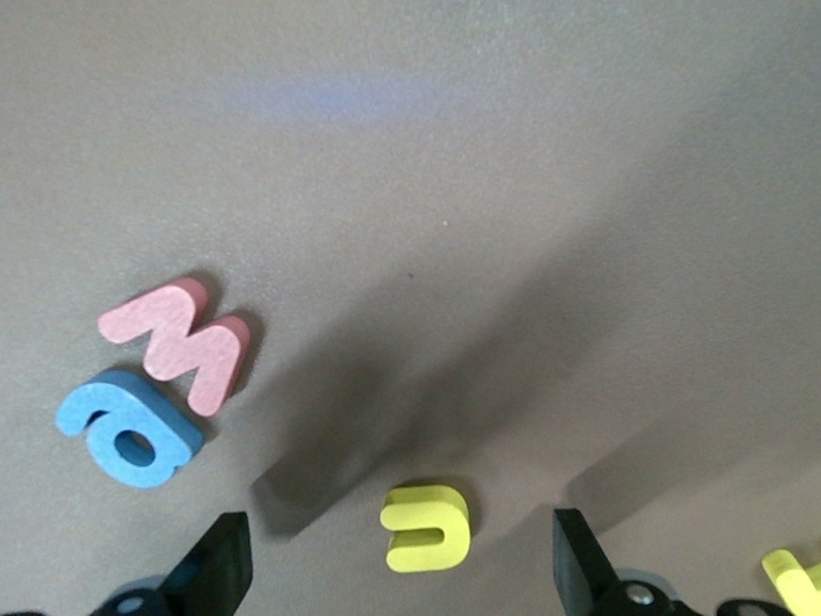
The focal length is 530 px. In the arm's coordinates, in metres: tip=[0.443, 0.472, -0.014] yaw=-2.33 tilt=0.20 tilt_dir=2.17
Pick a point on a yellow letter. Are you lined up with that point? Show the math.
Yellow letter: pixel (426, 525)
Where the gripper would land: (402, 518)
Error right in the image ≈ 0.009 m
Error up in the image ≈ 0.011 m
Image right, in the arm's axes = (cos(yaw), sin(yaw)) = (cos(-2.33), sin(-2.33)) = (-0.688, -0.725)
Image up, in the arm's axes = (-sin(yaw), cos(yaw)) = (0.725, -0.688)
Move = error right × image right + error up × image up = 0.009 × (-0.688, -0.725) + 0.011 × (0.725, -0.688) = (0.002, -0.014) m
New position = tip + move = (0.443, 0.472) + (0.002, -0.014) = (0.445, 0.458) m
Length of the move = √(0.002² + (-0.014)²) = 0.014 m
Lined up (within 0.02 m)? 0.014 < 0.02, so yes
